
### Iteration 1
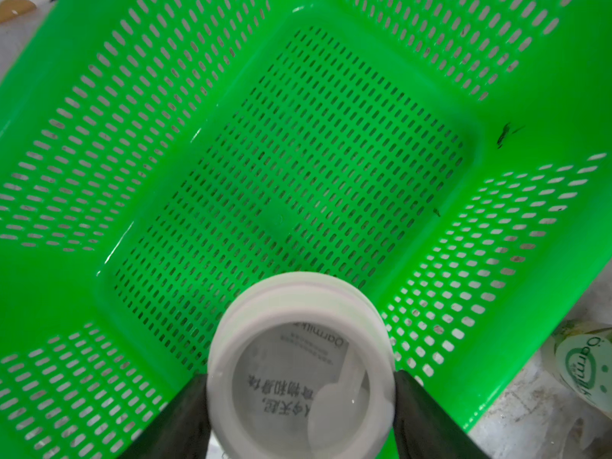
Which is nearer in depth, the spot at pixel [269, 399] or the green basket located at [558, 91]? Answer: spot at pixel [269, 399]

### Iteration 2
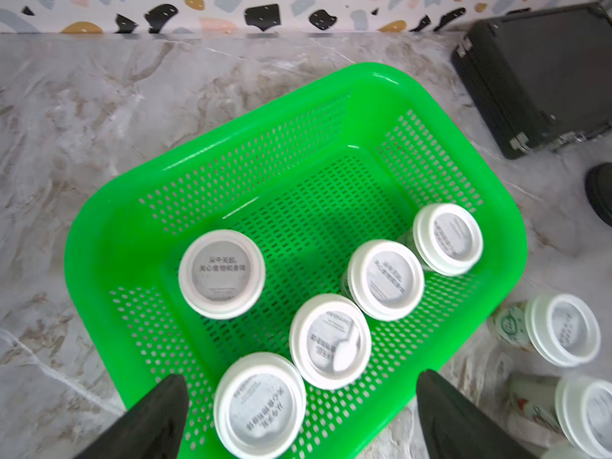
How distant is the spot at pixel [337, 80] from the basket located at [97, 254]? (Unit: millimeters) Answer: 267
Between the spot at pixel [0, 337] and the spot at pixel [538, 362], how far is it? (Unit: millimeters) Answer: 606
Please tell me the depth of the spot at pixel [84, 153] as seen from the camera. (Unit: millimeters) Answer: 303
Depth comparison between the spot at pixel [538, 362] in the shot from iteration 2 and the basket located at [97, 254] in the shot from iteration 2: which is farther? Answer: spot at pixel [538, 362] in the shot from iteration 2
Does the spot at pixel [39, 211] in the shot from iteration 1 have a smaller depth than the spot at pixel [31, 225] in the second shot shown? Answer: Yes.
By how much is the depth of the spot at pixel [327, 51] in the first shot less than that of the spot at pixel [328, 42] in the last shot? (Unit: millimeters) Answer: 217
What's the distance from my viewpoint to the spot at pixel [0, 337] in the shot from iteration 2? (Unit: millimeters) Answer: 237
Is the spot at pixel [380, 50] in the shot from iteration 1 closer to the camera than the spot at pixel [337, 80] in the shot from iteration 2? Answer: Yes.
